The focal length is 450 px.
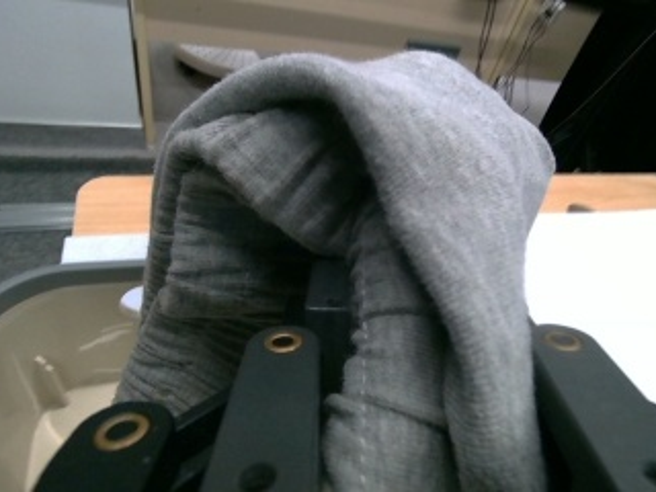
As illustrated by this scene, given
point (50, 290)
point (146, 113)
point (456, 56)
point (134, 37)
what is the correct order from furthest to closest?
1. point (456, 56)
2. point (146, 113)
3. point (134, 37)
4. point (50, 290)

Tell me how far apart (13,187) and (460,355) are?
1.391m

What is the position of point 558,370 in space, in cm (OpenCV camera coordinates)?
(3.7, 2.0, 7.0)

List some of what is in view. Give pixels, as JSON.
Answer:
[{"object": "cloth", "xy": [357, 255]}]

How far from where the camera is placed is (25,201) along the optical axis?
1150mm

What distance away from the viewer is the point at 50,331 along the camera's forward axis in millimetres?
211

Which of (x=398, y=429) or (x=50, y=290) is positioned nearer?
(x=398, y=429)

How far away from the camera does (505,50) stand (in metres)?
1.507

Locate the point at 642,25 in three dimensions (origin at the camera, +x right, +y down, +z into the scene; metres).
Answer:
(0.886, -0.620, 1.196)

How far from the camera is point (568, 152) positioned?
1.468 meters

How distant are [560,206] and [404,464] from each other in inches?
21.72

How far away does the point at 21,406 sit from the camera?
8.26 inches

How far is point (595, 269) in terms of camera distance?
428 millimetres

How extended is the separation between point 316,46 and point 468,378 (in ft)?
4.732

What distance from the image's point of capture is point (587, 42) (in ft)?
4.248

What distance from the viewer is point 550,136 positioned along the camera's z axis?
1.472m

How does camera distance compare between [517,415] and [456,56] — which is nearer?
[517,415]
